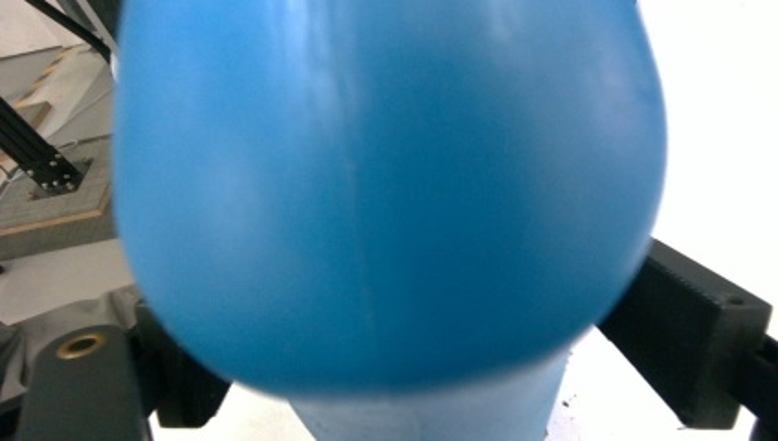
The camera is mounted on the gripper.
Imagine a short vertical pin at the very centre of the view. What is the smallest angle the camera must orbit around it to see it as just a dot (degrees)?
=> 41 degrees
